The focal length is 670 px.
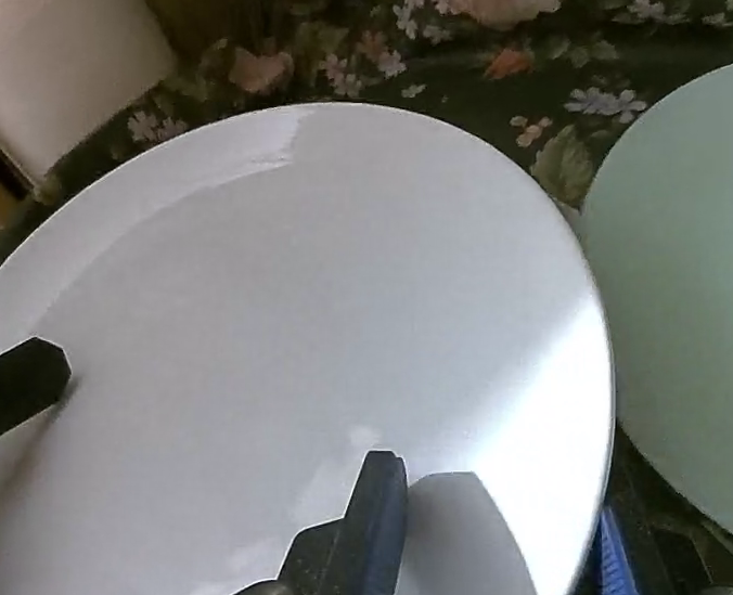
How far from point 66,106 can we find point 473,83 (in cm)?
16.0

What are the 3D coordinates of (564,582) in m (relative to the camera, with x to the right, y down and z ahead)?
(0.029, 0.044, 0.094)

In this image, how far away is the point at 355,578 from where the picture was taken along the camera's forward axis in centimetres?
8.2

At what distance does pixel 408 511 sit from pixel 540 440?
29 millimetres

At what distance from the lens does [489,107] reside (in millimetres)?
247

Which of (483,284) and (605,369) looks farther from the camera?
(483,284)

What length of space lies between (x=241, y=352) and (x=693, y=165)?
0.148m

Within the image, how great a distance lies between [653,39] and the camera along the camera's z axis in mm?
225

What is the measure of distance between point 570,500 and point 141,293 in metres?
0.131

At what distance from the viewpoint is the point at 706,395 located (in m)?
0.154

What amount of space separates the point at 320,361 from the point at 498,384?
4.5 centimetres

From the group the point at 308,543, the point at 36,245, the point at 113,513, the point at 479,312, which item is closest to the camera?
the point at 308,543

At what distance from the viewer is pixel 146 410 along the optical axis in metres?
0.166

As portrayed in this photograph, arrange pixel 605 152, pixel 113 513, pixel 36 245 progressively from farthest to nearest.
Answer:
pixel 605 152 > pixel 36 245 > pixel 113 513

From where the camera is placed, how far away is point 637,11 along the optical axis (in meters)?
0.207

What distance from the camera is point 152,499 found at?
0.153 metres

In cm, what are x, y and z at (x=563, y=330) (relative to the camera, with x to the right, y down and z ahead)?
(3.5, 0.6, 11.7)

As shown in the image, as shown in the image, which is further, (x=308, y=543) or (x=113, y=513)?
(x=113, y=513)

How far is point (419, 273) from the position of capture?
145mm

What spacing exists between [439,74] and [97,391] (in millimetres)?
187

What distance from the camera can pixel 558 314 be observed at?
0.391 feet

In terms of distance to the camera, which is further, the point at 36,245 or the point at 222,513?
the point at 36,245

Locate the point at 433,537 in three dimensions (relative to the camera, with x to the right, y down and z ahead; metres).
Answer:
(0.011, 0.043, 0.115)
